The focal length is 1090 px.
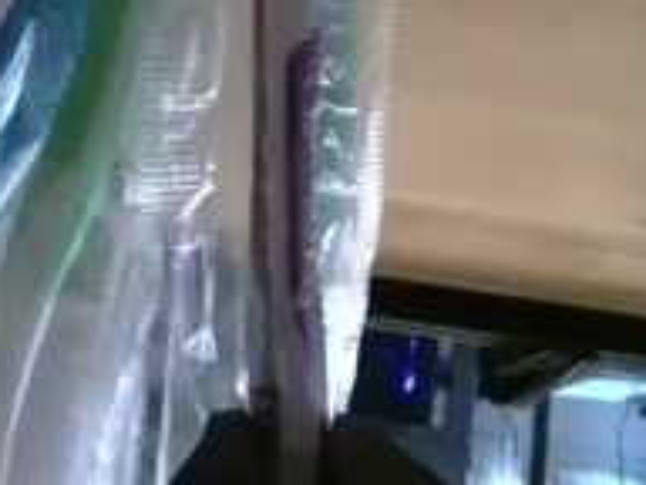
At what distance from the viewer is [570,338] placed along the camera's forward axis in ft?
1.701

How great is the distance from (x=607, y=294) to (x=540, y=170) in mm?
133

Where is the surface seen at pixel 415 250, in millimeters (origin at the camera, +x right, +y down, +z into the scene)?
(37, 4, 466)

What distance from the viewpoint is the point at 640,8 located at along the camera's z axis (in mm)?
277

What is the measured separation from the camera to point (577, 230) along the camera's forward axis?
423mm

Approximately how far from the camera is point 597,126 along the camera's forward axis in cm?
34.0

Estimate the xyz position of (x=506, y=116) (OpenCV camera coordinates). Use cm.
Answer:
(5.4, -3.8, 34.0)

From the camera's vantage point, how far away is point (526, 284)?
0.488 meters

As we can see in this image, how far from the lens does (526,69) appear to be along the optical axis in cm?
31.2

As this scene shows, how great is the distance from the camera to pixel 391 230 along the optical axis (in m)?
0.447

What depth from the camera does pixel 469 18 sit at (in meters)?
0.290

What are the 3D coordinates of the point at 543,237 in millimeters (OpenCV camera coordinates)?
(83, -1, 431)

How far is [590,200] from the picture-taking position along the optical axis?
394 millimetres
